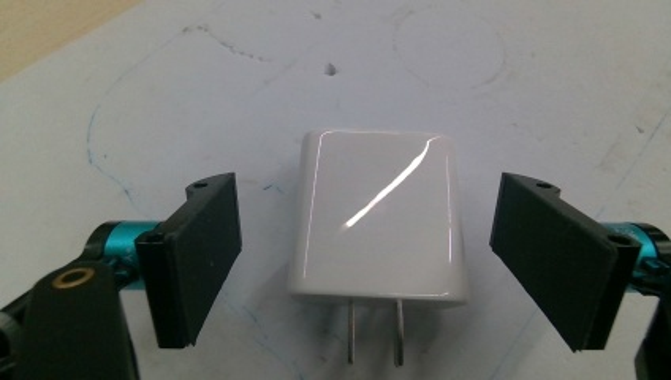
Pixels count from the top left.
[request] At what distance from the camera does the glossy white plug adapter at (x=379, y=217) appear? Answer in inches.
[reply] 3.8 in
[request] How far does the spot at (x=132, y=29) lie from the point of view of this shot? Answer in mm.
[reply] 153 mm
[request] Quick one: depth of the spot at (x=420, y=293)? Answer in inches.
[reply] 3.5 in
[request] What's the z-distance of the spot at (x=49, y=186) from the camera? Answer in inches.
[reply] 4.8 in
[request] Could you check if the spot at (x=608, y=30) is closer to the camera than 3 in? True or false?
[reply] false
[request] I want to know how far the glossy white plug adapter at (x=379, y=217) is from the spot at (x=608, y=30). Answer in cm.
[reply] 15.1 cm
